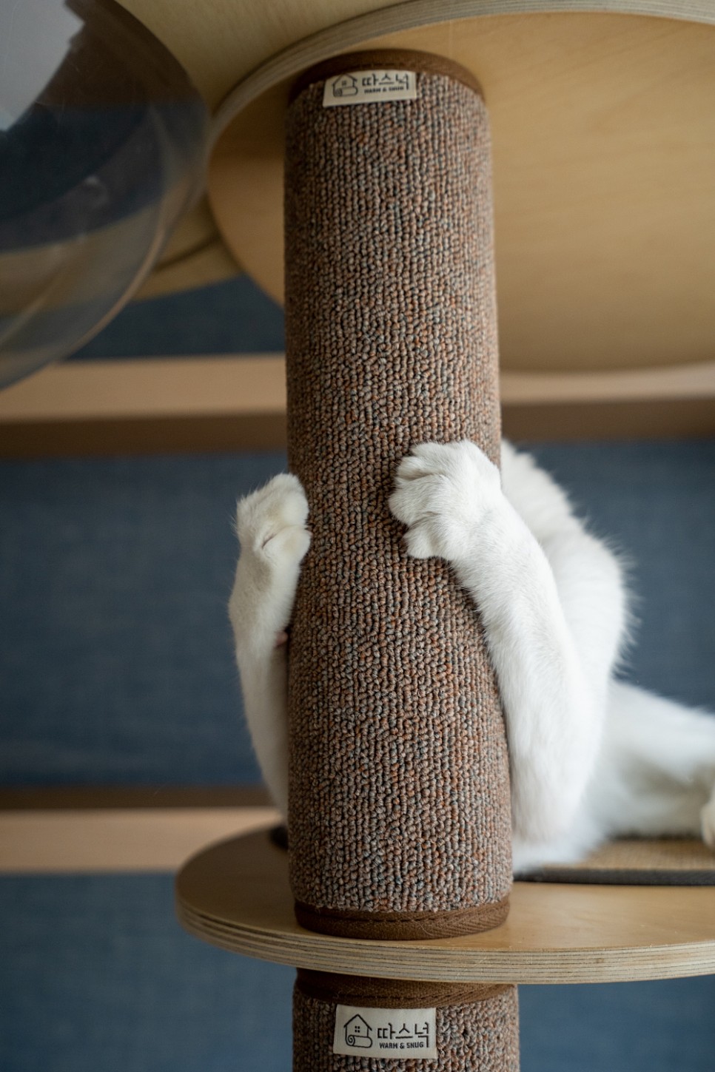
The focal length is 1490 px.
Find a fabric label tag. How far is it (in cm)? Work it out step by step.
Pixel: (385, 1033)
Edges: (336, 1030), (435, 1035)
Size in pixels = √((435 - 336)² + (1035 - 1030)²) = 99 px
True size ≈ 4.2 cm
Distance from the camera = focal length × true size / size in pixels = 1490 × 4.2 / 99 = 63.2 cm
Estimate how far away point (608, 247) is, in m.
0.806
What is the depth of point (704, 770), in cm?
84.7
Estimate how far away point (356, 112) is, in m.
0.661
